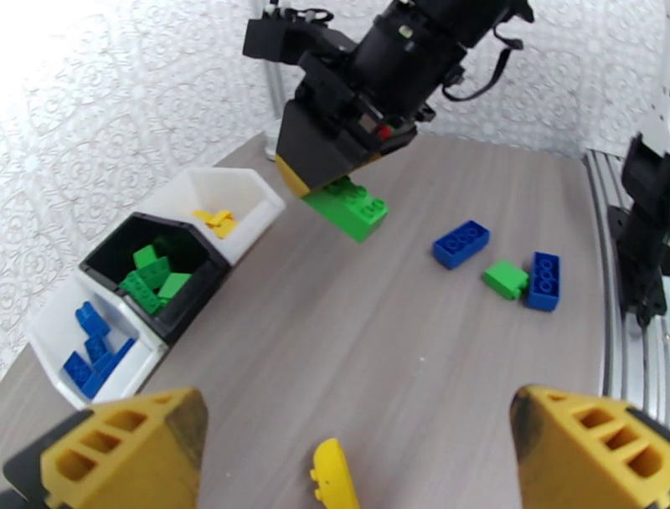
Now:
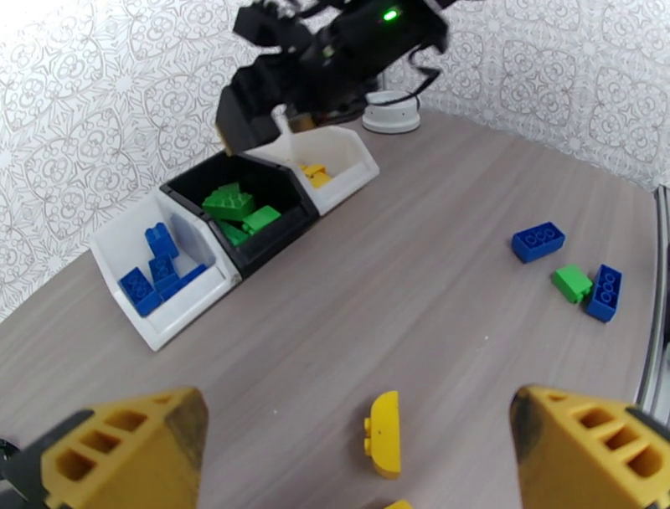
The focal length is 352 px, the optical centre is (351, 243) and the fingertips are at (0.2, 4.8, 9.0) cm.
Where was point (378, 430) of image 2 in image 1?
[325, 480]
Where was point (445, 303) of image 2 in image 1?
[373, 331]
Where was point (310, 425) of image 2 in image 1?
[263, 483]
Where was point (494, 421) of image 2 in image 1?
[448, 445]
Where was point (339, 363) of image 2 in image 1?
[276, 417]
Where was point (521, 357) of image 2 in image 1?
[464, 371]
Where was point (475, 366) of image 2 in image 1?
[415, 392]
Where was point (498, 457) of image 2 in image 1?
[461, 479]
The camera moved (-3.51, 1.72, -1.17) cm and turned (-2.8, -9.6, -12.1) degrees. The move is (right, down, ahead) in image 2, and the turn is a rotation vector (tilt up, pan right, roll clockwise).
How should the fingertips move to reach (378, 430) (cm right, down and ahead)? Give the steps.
Match in image 1: (325, 480)
Lens distortion: too large to triangulate
Estimated depth ≈ 21.3 cm
Right of the camera ≈ 1.8 cm
Down from the camera ≈ 12.8 cm
From the fingertips = (right, down, depth) - fingertips = (1.8, 12.8, 21.3) - (0.2, 4.8, 9.0) = (1.6, 8.0, 12.3) cm
Between the fingers? no
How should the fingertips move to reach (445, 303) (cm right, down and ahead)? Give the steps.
Match in image 1: (373, 331)
Lens distortion: small, but the point shifts too little to triangulate reliably
Estimated depth ≈ 33.1 cm
Right of the camera ≈ 9.2 cm
Down from the camera ≈ 5.9 cm
From the fingertips = (right, down, depth) - fingertips = (9.2, 5.9, 33.1) - (0.2, 4.8, 9.0) = (9.0, 1.1, 24.1) cm
Between the fingers? no
